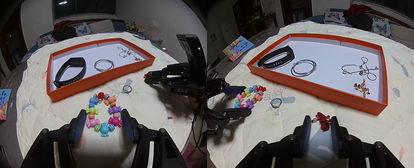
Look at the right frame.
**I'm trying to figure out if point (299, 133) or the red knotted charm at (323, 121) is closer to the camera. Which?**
point (299, 133)

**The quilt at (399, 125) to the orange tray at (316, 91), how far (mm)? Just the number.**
129

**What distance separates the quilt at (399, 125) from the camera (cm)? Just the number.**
8.2

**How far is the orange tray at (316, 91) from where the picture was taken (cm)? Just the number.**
12.8

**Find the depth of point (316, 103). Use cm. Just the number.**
13.1

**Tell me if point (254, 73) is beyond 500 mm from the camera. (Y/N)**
N

